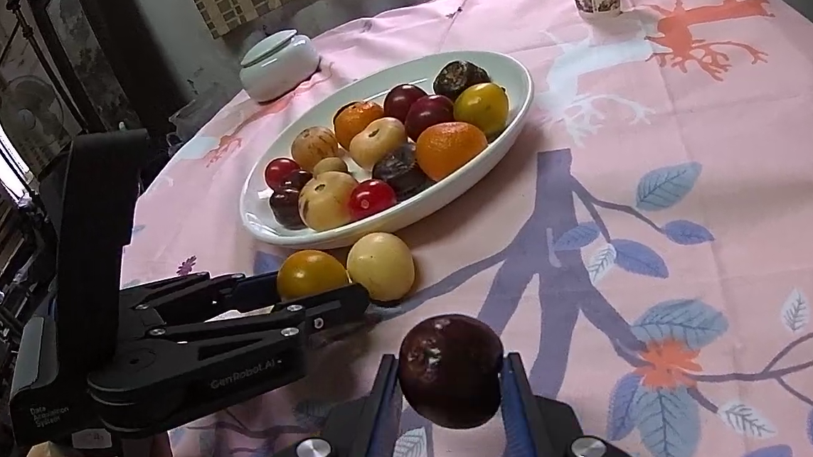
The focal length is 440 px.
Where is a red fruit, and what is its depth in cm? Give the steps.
Position in the image: (369, 198)
Edges: (348, 205), (392, 188)
Size in pixels = √((392 - 348)² + (205 - 188)²) = 47 px
True size ≈ 3.0 cm
Depth = focal length × true size / size in pixels = 440 × 3.0 / 47 = 28.1 cm
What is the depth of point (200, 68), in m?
1.433
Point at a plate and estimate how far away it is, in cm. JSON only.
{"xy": [507, 72], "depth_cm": 34.0}
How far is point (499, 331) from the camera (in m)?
0.205
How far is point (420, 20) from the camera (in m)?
0.627
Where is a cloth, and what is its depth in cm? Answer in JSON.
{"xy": [720, 246], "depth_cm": 18.7}
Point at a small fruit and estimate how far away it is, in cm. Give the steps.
Position in the image: (444, 146)
Edges: (418, 165), (476, 126)
Size in pixels = √((476 - 418)² + (165 - 126)²) = 70 px
True size ≈ 4.4 cm
Depth = focal length × true size / size in pixels = 440 × 4.4 / 70 = 27.7 cm
